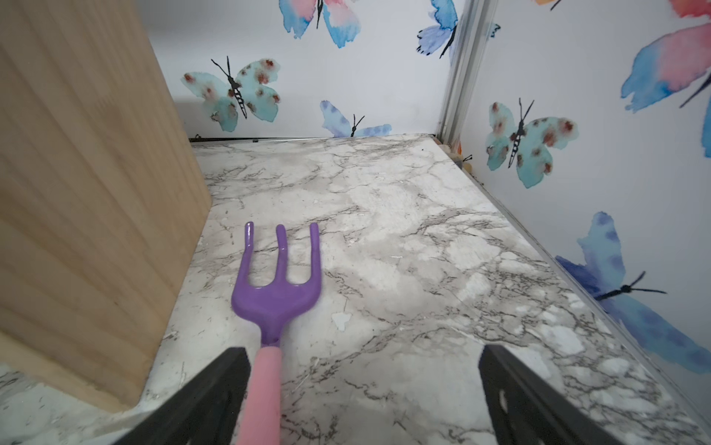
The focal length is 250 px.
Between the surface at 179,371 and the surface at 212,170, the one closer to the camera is the surface at 179,371.
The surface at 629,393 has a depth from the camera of 17cm.
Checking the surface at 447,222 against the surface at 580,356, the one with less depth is the surface at 580,356.
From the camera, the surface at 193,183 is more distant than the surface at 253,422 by 12cm.
